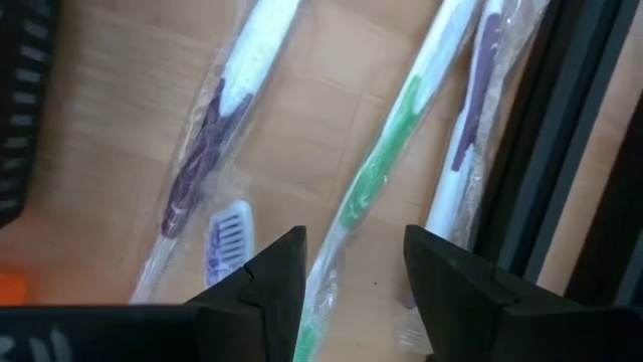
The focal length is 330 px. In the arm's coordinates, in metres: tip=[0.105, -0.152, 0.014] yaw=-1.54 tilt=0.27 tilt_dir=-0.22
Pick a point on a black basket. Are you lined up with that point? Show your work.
Black basket: at (27, 16)
Spot straight below the gripper: (345, 223)
Error right in the picture ≈ -0.095 m
Error up in the picture ≈ 0.066 m
Picture right, in the arm's axes = (cos(yaw), sin(yaw)) = (cos(-1.54), sin(-1.54)) = (0.031, -1.000)
Picture up, in the arm's axes = (-sin(yaw), cos(yaw)) = (1.000, 0.031)
Move = error right × picture right + error up × picture up = -0.095 × (0.031, -1.000) + 0.066 × (1.000, 0.031) = (0.063, 0.097) m
New position = tip + move = (0.105, -0.152) + (0.063, 0.097) = (0.168, -0.055) m
Length of the move = √(0.063² + 0.097²) = 0.116 m
Lined up (within 0.02 m)? 0.116 ≥ 0.02, so no
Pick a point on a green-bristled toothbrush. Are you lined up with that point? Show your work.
Green-bristled toothbrush: at (440, 46)
Spot straight below the gripper: (345, 223)
Error right in the picture ≈ 0.034 m
Error up in the picture ≈ 0.068 m
Picture right, in the arm's axes = (cos(yaw), sin(yaw)) = (cos(-1.54), sin(-1.54)) = (0.031, -1.000)
Picture up, in the arm's axes = (-sin(yaw), cos(yaw)) = (1.000, 0.031)
Move = error right × picture right + error up × picture up = 0.034 × (0.031, -1.000) + 0.068 × (1.000, 0.031) = (0.069, -0.032) m
New position = tip + move = (0.105, -0.152) + (0.069, -0.032) = (0.174, -0.184) m
Length of the move = √(0.069² + (-0.032)²) = 0.076 m
Lined up (within 0.02 m)? 0.076 ≥ 0.02, so no
